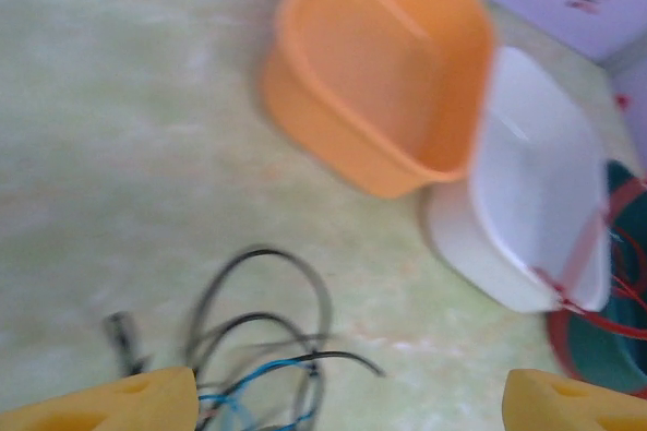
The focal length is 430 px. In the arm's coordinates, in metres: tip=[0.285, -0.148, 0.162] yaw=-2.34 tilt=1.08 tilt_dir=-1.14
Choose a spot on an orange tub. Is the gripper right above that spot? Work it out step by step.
Orange tub: pixel (379, 66)
Spot straight below the gripper: (179, 399)
Offset right in the picture ≈ 0.122 m
Offset up in the picture ≈ 0.287 m
Picture right, in the arm's axes = (cos(yaw), sin(yaw)) = (cos(-2.34), sin(-2.34)) = (-0.696, -0.718)
Picture up, in the arm's axes = (-sin(yaw), cos(yaw)) = (0.718, -0.696)
Move = offset right · picture right + offset up · picture up = 0.122 · (-0.696, -0.718) + 0.287 · (0.718, -0.696) = (0.121, -0.287) m
Goal = tip + move = (0.285, -0.148) + (0.121, -0.287) = (0.406, -0.435) m
Length of the move = √(0.121² + (-0.287)²) = 0.311 m
Lined up (within 0.02 m)? 0.311 ≥ 0.02, so no
